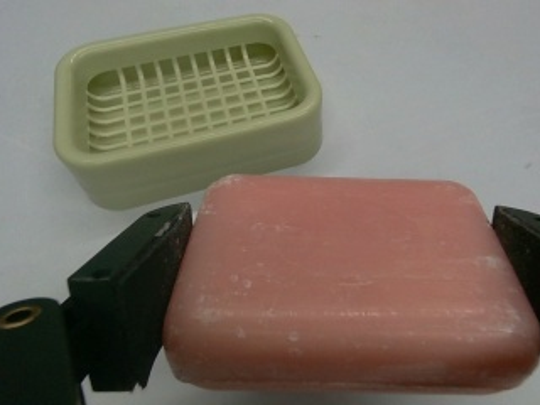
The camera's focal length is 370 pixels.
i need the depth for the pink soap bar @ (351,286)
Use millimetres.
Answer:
Close to 71 mm.
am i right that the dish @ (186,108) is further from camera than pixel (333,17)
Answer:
No.
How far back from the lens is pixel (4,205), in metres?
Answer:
Depth: 0.188 m.
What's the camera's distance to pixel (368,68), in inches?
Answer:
8.9 in from the camera.
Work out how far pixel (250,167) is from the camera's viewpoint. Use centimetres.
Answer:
Looks like 18.1 cm.
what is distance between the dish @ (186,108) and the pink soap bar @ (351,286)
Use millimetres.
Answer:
They're about 149 mm apart.
